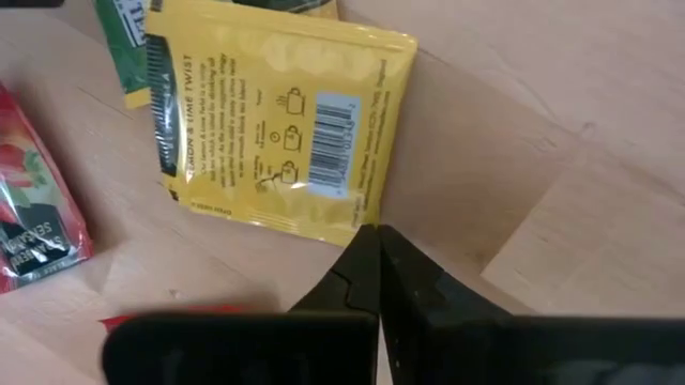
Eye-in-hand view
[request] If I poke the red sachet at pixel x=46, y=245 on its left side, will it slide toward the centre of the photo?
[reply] yes
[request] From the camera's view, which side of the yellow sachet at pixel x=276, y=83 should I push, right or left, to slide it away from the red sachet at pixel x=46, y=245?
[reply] left
